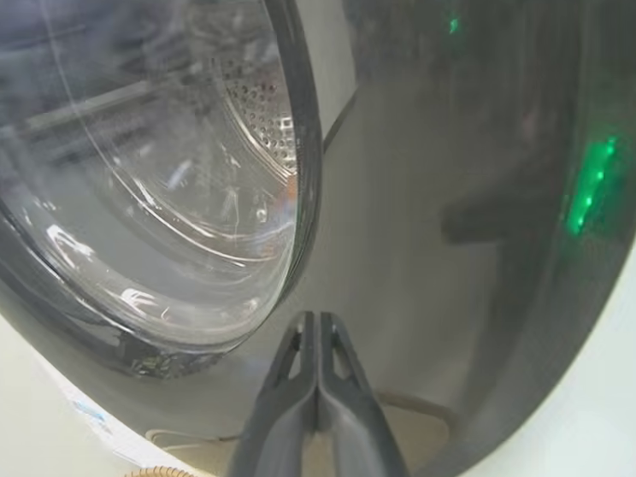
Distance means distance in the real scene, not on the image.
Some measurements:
distance from the spot at (16,469) to the spot at (584,427): 73 centimetres
farther from viewpoint the spot at (16,469) vs the spot at (580,447): the spot at (16,469)
depth to the spot at (584,427): 13 centimetres
the spot at (22,367) camera distance: 76 centimetres
camera-to-spot at (633,431) distance: 13 centimetres
Distance (the spot at (596,429), the spot at (633,431)): 1 centimetre
d(the spot at (580,447), the spot at (22,367)): 92 centimetres
the spot at (634,474) depth estimate: 13 centimetres
